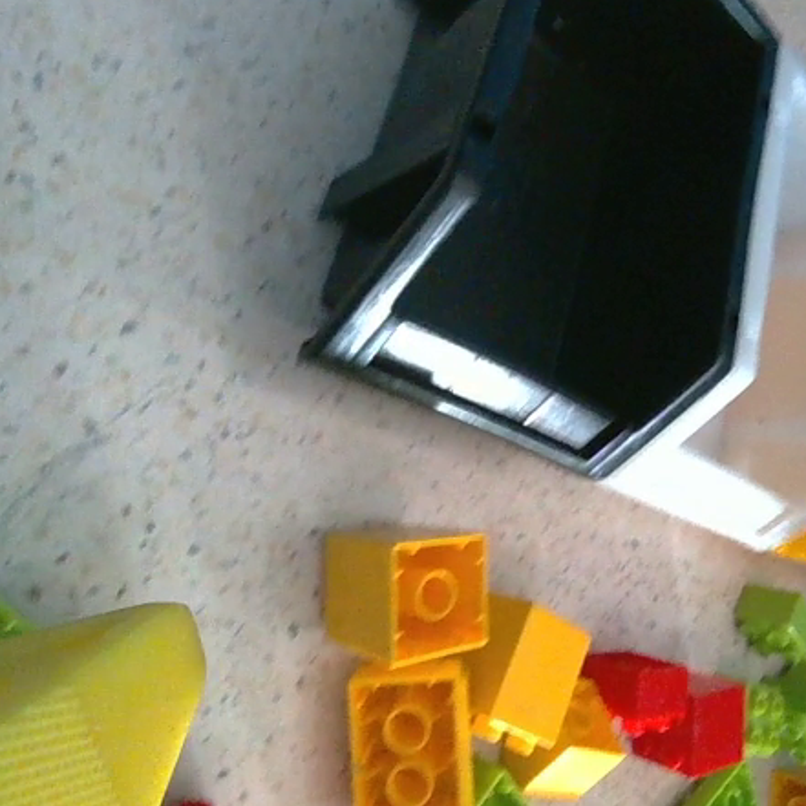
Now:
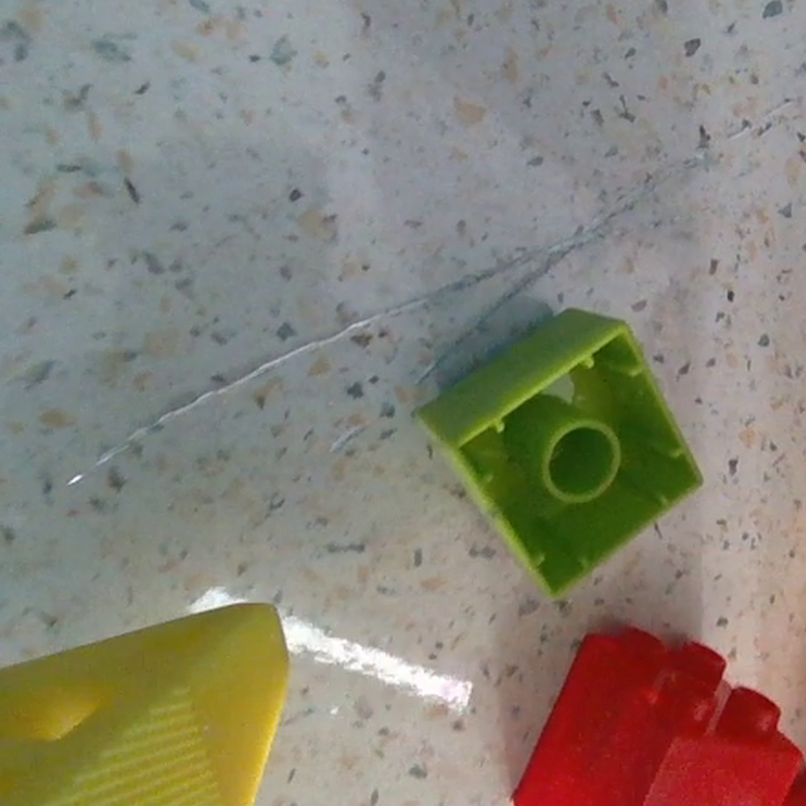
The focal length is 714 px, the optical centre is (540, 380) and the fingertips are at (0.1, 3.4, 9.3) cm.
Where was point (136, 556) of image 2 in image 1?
out of view
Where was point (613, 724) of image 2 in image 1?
out of view
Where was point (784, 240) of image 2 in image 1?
[190, 474]
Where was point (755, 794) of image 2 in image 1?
out of view
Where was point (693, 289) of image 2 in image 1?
[112, 533]
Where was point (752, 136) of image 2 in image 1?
[135, 414]
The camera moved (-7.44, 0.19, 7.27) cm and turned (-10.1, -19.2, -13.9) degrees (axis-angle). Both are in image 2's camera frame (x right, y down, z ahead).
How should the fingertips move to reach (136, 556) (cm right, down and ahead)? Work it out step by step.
In image 1: out of view, so can't triangulate
Estimated depth ≈ 10.5 cm
Right of the camera = (x − centre x) × depth ÷ focal length = (136 − 540) × 10.5 ÷ 714 = -5.9 cm
Down from the camera = (y − centre y) × depth ÷ focal length = (556 − 380) × 10.5 ÷ 714 = 2.6 cm
From the fingertips = (right, down, depth) − fingertips = (-5.9, 2.6, 10.5) − (0.1, 3.4, 9.3) = (-6.0, -0.8, 1.2) cm
Is that point where the fingertips would close? no
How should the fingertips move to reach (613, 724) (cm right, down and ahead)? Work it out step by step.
In image 1: out of view, so can't triangulate
Estimated depth ≈ 12.5 cm
Right of the camera = (x − centre x) × depth ÷ focal length = (613 − 540) × 12.5 ÷ 714 = 1.3 cm
Down from the camera = (y − centre y) × depth ÷ focal length = (724 − 380) × 12.5 ÷ 714 = 6.0 cm
From the fingertips = (right, down, depth) − fingertips = (1.3, 6.0, 12.5) − (0.1, 3.4, 9.3) = (1.2, 2.6, 3.2) cm
Is that point where the fingertips would close? no
